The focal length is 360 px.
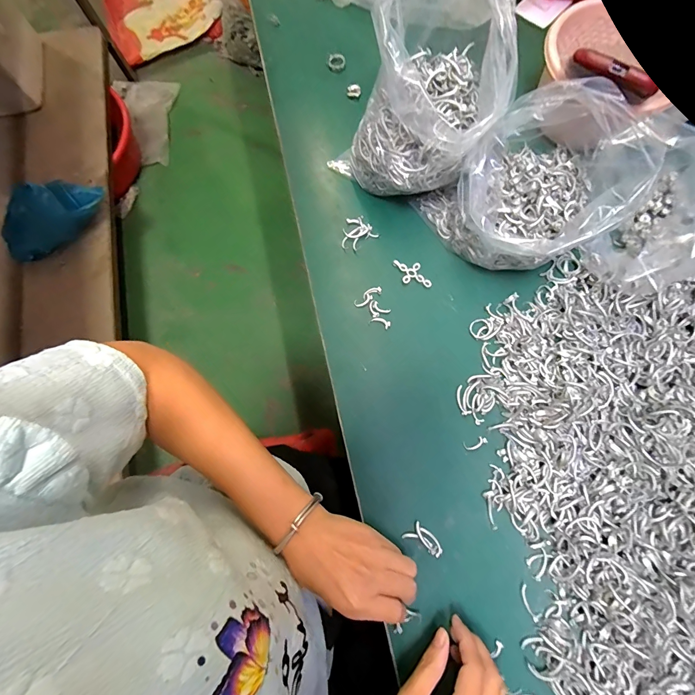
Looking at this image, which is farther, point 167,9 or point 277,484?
point 167,9

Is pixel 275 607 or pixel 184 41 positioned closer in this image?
pixel 275 607

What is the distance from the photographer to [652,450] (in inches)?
13.27

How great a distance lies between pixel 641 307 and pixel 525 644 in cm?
34.5

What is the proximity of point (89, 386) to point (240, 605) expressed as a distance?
0.175 m

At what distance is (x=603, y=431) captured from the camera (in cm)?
34.5

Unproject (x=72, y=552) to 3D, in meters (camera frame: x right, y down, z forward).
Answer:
(-0.131, 0.098, 0.169)

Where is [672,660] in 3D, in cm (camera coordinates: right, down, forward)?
(27.6, 26.6, 30.2)

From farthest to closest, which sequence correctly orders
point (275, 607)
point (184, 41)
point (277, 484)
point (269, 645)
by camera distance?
point (184, 41) > point (277, 484) > point (275, 607) > point (269, 645)

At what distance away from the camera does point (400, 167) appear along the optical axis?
360 millimetres

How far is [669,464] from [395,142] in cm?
40.0

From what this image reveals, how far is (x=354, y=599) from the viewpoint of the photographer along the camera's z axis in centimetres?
27.1

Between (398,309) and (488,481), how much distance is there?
7.73 inches

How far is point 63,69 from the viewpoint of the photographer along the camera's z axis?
1042 millimetres

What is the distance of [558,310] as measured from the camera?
38.5 centimetres

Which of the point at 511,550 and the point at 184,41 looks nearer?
the point at 511,550

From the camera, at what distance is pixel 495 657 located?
0.311 meters

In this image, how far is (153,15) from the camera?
4.357 ft

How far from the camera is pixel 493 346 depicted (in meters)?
0.380

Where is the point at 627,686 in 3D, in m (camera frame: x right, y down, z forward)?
(0.235, 0.285, 0.298)

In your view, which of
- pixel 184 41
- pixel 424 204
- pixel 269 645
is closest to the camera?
pixel 269 645

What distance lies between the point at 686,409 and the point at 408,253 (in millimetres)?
315

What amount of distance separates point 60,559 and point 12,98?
4.650 ft
